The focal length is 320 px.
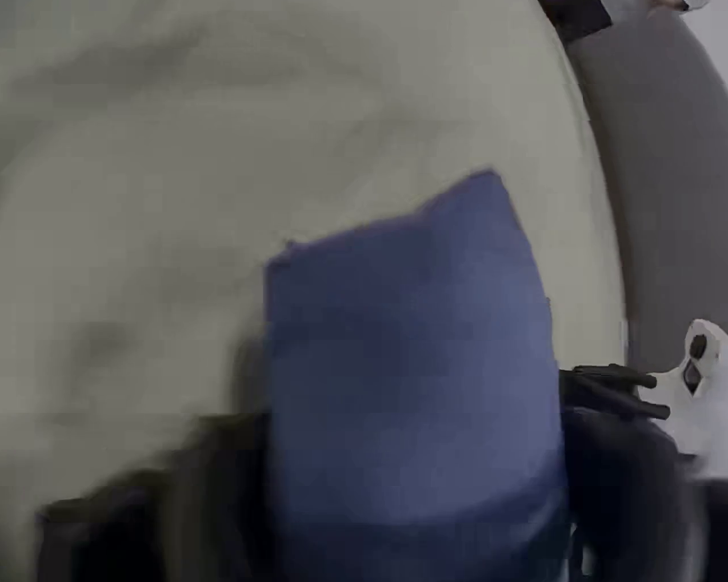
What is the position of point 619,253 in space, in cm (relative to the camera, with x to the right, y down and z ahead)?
(67.6, -9.2, 67.7)

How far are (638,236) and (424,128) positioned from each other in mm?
816

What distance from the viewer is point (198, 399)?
0.09 meters

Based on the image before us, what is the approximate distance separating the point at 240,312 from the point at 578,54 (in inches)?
53.44

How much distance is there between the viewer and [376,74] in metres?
0.15

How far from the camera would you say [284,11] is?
0.388ft

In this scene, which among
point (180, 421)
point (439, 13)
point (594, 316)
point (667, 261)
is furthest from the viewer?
point (667, 261)

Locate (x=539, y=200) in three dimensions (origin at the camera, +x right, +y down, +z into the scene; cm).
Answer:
(17.8, -9.3, 29.0)

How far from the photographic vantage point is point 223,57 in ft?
0.33

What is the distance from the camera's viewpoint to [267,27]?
112 millimetres

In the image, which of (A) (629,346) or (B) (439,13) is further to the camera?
(A) (629,346)

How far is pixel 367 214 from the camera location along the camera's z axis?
0.457ft

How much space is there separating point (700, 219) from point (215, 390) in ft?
3.18

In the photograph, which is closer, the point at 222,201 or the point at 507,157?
the point at 222,201

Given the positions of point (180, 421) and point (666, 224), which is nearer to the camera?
point (180, 421)

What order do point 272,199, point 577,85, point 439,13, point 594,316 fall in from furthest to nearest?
1. point 577,85
2. point 594,316
3. point 439,13
4. point 272,199

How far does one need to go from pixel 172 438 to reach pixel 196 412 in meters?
0.01

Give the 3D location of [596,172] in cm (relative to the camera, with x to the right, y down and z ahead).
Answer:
(54.6, -28.6, 60.3)

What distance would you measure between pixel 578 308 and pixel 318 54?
38.5cm

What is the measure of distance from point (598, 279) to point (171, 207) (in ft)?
1.91

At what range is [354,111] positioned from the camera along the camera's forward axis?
14.2cm

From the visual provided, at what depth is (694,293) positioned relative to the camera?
49.5cm

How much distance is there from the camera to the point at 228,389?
0.10m
